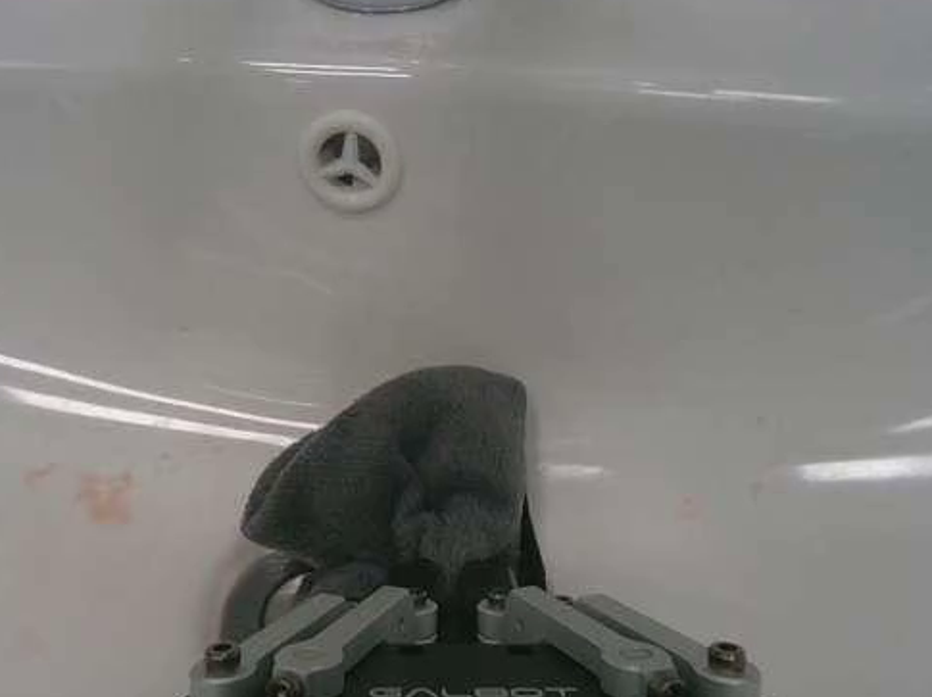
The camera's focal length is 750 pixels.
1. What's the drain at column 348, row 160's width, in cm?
roughly 2.7 cm
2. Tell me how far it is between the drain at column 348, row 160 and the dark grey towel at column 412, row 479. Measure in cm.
roughly 9.0 cm
